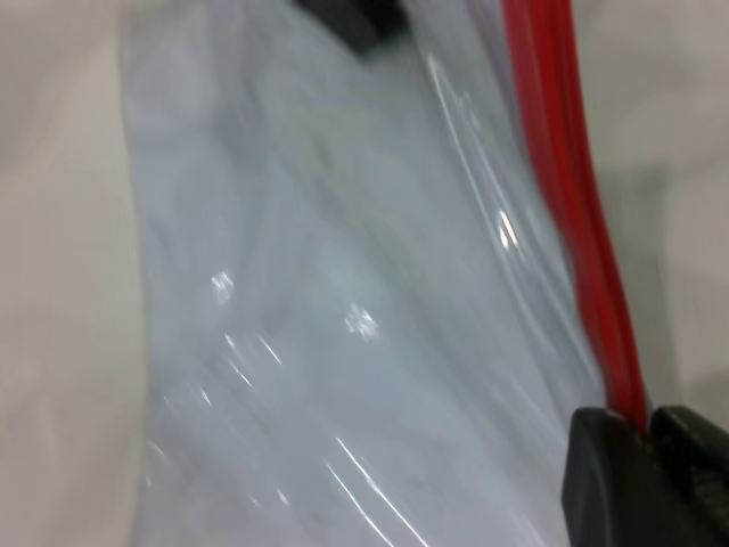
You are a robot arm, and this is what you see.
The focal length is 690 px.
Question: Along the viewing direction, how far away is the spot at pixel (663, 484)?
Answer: 9.9 centimeters

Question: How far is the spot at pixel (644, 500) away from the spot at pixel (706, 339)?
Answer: 13.0 centimeters

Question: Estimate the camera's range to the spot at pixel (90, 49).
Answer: 33.7 centimeters

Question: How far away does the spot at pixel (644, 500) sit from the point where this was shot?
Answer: 9.5 centimeters

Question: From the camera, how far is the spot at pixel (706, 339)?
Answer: 20.7 centimeters

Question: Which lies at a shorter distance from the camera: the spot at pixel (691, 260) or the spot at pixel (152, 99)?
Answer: the spot at pixel (691, 260)

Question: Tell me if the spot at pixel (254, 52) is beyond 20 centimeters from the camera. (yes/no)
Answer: yes

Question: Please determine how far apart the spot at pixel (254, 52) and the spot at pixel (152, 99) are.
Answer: 5.6 centimeters

